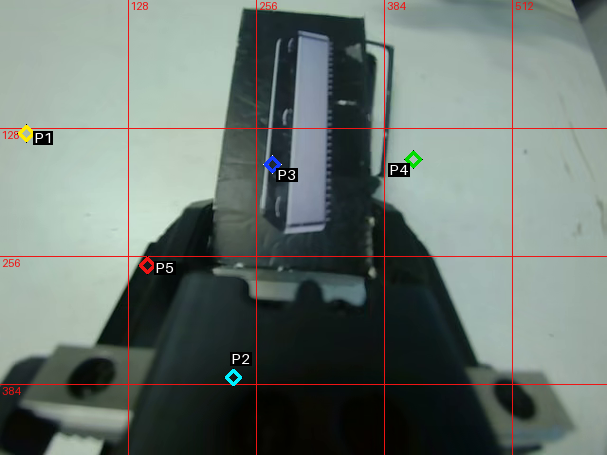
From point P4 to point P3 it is 4.6 inches.
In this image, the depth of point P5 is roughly 3.0 inches.
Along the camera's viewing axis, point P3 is 4.0 inches out.
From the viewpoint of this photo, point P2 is 1.7 inches away.
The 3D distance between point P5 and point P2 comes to 1.9 inches.
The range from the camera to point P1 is 6.1 inches.
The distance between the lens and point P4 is 7.0 inches.
